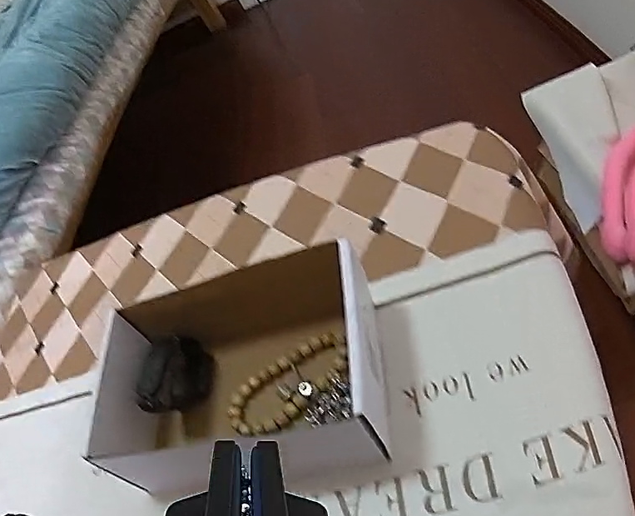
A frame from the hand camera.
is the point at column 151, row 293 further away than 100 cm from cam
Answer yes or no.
no
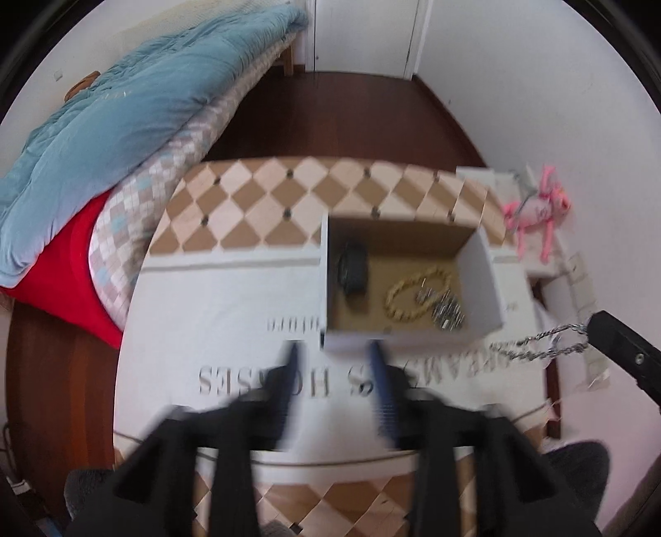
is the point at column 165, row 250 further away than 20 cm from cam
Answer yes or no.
yes
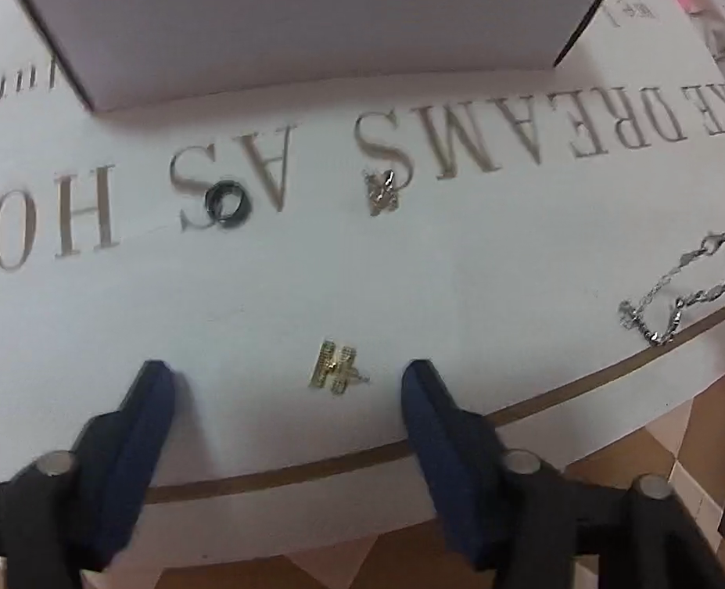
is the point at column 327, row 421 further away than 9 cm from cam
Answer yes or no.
yes
